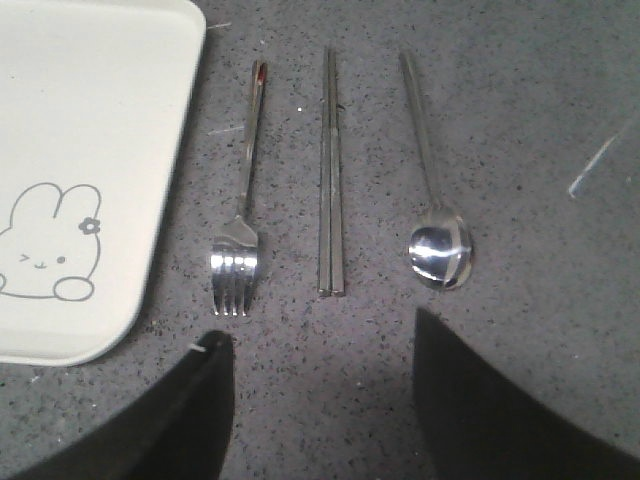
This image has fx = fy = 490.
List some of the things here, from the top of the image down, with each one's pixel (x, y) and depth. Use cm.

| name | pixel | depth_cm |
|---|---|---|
| white plastic tray | [95, 95] | 32.3 |
| metal spoon | [440, 246] | 28.4 |
| metal fork | [234, 253] | 26.8 |
| metal chopstick | [337, 273] | 27.0 |

